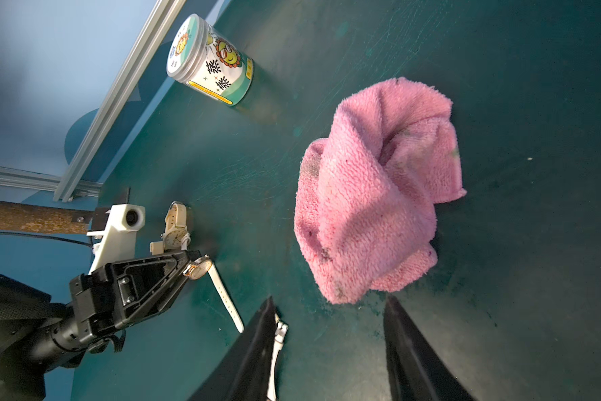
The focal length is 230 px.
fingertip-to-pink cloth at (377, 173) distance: 7 cm
